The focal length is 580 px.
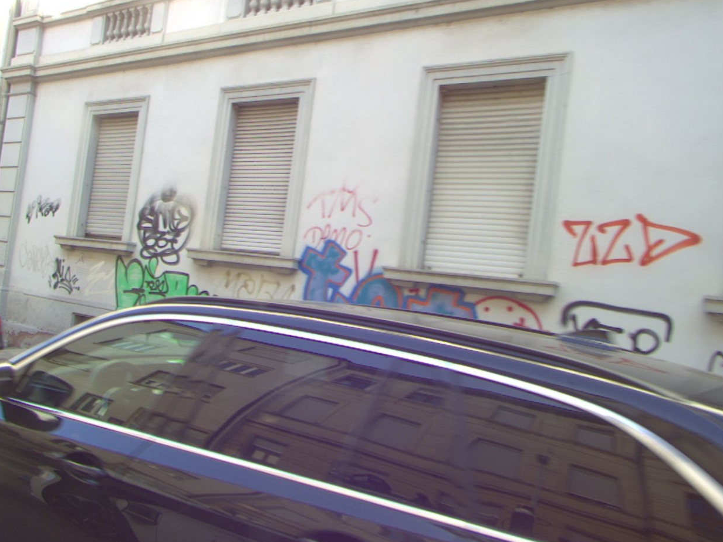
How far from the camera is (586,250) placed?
5.21 m

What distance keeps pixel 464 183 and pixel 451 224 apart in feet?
1.34

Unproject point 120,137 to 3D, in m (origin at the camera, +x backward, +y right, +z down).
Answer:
(-8.49, -3.60, -1.91)

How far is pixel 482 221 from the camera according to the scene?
581 centimetres

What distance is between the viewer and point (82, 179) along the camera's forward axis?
8.59 meters

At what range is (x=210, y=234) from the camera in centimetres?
723

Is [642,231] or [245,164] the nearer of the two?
[642,231]

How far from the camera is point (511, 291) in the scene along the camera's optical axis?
537 cm

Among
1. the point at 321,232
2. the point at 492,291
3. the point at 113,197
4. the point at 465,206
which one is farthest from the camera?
the point at 113,197

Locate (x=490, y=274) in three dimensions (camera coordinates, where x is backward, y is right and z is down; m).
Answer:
(-5.72, 1.25, 0.03)

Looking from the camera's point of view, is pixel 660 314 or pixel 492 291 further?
pixel 492 291

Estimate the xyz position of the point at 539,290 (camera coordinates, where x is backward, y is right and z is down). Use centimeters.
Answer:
(-520, 156, 16)

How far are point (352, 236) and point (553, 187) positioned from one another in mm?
2072

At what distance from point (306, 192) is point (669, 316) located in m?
3.81

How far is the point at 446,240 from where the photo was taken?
5.95 m

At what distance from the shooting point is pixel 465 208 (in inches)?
231

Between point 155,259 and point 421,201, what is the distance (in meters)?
3.86

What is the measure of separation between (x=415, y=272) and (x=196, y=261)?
2980 millimetres

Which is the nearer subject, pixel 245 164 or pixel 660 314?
pixel 660 314

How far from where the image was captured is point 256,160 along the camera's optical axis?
7199 mm

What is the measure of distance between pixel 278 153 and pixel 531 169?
9.88ft

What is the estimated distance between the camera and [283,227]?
6836mm

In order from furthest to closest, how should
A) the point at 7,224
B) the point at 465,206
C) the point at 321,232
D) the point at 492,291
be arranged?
1. the point at 7,224
2. the point at 321,232
3. the point at 465,206
4. the point at 492,291
